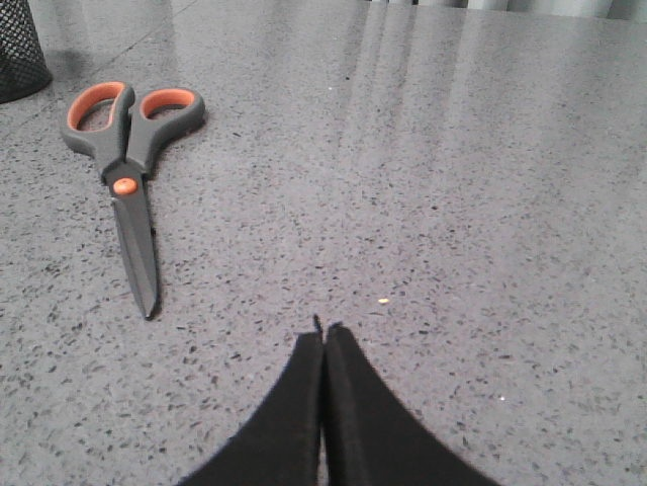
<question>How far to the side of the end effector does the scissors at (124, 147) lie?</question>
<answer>4.1 inches to the left.</answer>
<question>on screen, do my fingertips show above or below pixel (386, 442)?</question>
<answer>Above.</answer>
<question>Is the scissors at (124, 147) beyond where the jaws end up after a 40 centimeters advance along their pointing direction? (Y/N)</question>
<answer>N.</answer>
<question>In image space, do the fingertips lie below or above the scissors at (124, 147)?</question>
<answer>Below.</answer>
